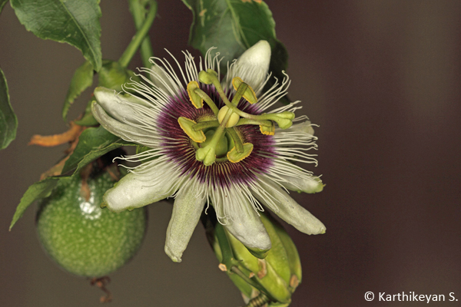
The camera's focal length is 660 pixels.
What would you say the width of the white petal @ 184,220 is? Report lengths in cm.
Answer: 0.7 centimetres.
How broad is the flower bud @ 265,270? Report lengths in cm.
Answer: 2.4 centimetres.
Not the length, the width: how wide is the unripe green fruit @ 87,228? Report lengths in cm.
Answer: 3.7 centimetres.
